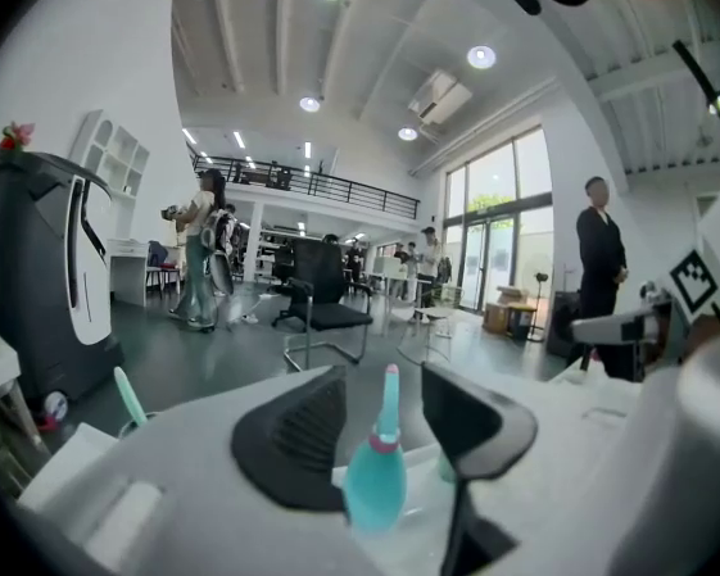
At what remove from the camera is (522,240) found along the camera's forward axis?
298.3 centimetres

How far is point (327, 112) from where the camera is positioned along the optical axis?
4.543m

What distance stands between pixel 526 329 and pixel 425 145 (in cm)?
618.9

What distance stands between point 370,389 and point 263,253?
5585 mm

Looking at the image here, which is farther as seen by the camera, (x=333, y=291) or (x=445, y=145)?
(x=445, y=145)

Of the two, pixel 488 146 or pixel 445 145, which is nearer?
pixel 488 146

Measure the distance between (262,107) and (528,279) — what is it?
8.067m

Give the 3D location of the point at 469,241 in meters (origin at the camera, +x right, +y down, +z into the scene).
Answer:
(2.774, -1.151, 4.376)

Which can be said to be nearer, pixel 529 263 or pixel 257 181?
pixel 529 263

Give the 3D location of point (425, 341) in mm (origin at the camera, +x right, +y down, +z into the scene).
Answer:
(759, 645, 2171)

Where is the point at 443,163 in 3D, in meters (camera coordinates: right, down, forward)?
(2.424, -3.662, 4.688)

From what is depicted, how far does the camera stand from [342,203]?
509.6cm

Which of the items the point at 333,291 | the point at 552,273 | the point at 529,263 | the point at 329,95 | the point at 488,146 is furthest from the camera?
the point at 329,95

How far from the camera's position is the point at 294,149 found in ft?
18.248

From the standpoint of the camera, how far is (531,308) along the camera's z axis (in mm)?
2277

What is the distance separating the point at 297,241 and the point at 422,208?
17.735ft

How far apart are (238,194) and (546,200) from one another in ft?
22.830

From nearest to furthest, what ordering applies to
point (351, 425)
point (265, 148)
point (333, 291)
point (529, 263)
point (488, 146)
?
1. point (351, 425)
2. point (333, 291)
3. point (529, 263)
4. point (488, 146)
5. point (265, 148)

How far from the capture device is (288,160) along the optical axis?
20.627ft

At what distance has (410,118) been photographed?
172.04 inches

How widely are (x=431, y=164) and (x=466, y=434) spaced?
651.4 centimetres

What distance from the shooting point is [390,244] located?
7.622 m

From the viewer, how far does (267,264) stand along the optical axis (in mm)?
5487
